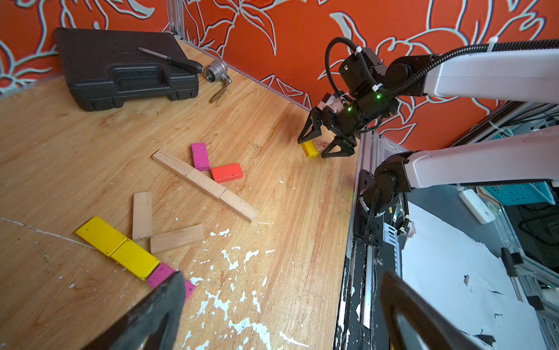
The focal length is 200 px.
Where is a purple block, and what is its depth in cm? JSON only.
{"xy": [201, 158], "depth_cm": 40.7}
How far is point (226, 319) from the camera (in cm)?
28.7
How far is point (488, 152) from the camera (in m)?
0.313
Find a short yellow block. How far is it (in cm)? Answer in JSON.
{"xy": [309, 148], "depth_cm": 53.3}
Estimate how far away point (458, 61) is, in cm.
29.9
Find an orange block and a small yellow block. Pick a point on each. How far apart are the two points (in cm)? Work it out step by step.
Orange block: at (228, 173), depth: about 41.0 cm
Small yellow block: at (97, 232), depth: about 28.5 cm
Offset across the image: about 17.4 cm
Depth offset = 41.0 - 28.5 = 12.5 cm
Distance = sqrt(offset across the image^2 + depth offset^2) = sqrt(17.4^2 + 12.5^2) = 21.4 cm
